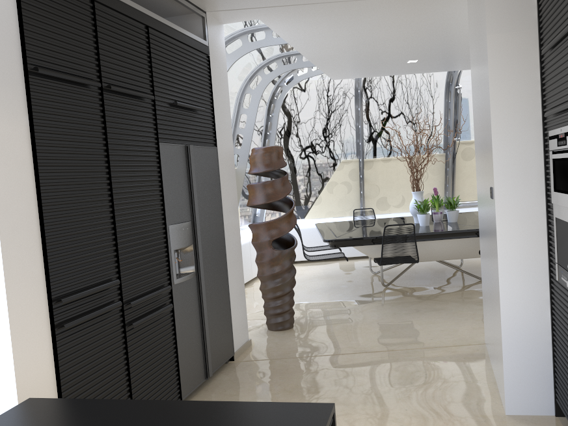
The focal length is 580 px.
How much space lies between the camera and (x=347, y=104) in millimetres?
9862

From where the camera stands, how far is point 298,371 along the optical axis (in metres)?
4.50

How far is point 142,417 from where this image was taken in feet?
5.42

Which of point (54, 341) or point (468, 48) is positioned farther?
point (468, 48)

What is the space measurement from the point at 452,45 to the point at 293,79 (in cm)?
330

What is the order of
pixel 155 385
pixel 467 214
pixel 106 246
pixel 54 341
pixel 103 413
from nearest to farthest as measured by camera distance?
1. pixel 103 413
2. pixel 54 341
3. pixel 106 246
4. pixel 155 385
5. pixel 467 214

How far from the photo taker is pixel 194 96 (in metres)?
4.40

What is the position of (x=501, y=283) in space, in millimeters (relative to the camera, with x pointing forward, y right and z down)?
(3373, 1281, 413)

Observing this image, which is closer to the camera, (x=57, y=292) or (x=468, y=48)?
(x=57, y=292)

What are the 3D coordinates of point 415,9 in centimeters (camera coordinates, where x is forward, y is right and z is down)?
(509, 116, -179)

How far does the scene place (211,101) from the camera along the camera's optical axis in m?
4.73

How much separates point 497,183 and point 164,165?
210cm

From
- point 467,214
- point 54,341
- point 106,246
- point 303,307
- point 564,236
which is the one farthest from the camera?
point 467,214

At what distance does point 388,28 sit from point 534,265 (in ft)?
10.5

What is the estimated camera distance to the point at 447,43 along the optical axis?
658 cm

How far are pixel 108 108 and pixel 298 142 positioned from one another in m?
6.98

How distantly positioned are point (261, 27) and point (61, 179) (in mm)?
4326

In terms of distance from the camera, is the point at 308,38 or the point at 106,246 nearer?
the point at 106,246

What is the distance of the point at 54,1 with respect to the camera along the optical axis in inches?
112

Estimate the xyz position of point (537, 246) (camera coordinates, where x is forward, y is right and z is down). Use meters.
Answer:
(3.32, 1.46, 0.20)

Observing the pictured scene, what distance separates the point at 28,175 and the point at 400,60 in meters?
5.80

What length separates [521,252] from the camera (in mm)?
3337

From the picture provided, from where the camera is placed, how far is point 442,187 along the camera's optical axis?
406 inches
